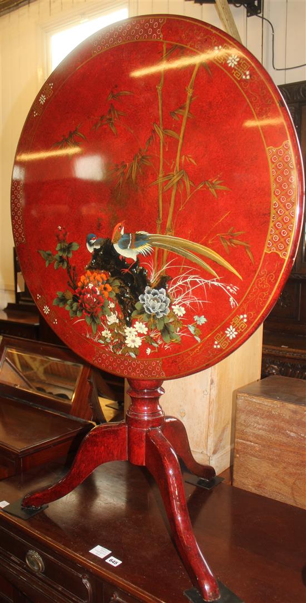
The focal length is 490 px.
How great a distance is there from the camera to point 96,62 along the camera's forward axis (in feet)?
3.33

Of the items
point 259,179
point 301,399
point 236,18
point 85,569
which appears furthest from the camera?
point 236,18

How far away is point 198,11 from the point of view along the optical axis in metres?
3.08

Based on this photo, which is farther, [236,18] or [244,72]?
[236,18]

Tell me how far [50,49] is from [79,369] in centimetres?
353

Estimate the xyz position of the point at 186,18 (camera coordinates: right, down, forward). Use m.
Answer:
(0.06, -0.51, 0.88)

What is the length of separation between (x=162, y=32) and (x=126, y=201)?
317 millimetres

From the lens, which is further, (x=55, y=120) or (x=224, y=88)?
(x=55, y=120)

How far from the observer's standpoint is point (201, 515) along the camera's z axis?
3.84ft

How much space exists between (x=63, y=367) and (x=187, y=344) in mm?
804

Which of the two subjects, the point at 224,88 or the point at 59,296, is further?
the point at 59,296

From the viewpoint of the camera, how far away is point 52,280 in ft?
3.62

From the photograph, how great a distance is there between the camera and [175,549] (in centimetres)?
104

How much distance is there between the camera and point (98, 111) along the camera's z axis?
1.02 m

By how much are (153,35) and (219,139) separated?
10.1 inches

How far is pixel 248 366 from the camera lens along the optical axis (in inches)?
60.7

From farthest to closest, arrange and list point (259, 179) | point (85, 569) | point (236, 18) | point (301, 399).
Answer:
point (236, 18), point (301, 399), point (85, 569), point (259, 179)

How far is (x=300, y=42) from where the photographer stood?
2.68 m

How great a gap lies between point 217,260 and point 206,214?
85 mm

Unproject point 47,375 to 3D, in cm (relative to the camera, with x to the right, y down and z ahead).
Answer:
(-36, 25, 167)

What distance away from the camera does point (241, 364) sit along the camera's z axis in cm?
150

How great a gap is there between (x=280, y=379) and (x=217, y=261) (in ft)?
2.39

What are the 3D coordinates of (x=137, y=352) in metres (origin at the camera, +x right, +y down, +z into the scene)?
(-0.03, 0.10, 0.97)
